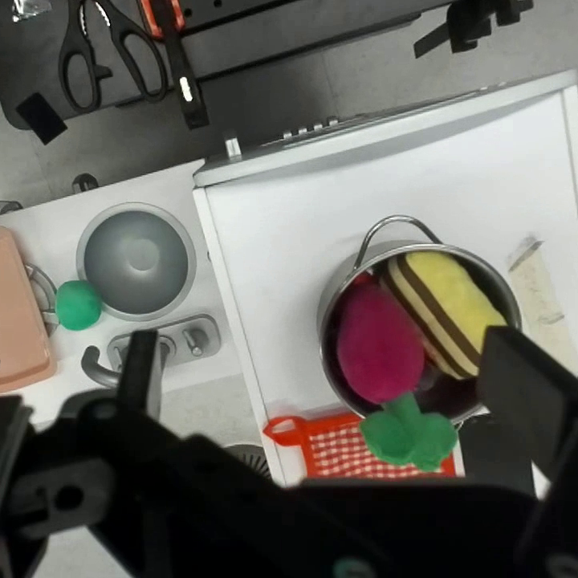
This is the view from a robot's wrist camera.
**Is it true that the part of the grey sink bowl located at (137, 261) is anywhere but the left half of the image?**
no

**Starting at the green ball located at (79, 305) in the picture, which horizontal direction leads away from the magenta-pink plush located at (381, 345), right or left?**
left

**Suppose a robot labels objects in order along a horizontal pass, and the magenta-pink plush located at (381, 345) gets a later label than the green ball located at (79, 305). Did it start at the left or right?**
left

